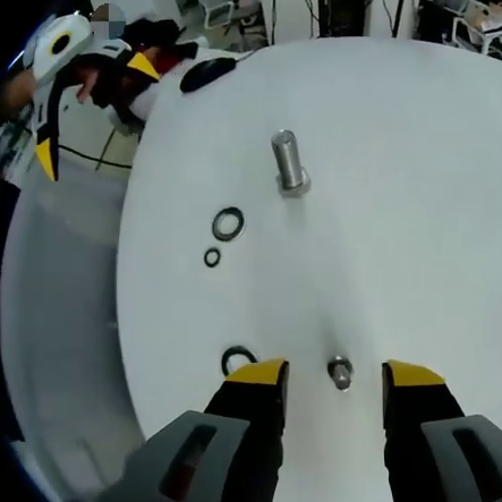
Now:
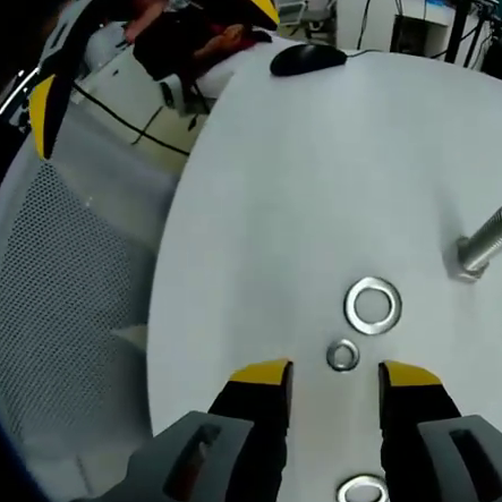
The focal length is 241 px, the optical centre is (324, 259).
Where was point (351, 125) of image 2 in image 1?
[231, 117]
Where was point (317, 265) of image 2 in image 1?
[203, 209]
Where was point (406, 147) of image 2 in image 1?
[266, 121]
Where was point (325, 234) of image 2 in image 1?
[207, 190]
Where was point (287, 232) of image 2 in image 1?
[187, 196]
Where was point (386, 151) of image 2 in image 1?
[251, 128]
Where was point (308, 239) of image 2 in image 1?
[198, 196]
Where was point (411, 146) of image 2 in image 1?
[270, 119]
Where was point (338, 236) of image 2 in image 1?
[214, 190]
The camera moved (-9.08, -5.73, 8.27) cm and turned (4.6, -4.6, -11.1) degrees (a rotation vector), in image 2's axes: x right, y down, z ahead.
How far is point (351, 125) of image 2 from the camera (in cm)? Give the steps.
In image 1: (231, 117)
Lens distortion: too large to triangulate
Depth by eye: about 20.0 cm
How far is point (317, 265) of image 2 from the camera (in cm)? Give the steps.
In image 1: (203, 209)
Lens distortion: too large to triangulate
Depth by eye: about 14.9 cm
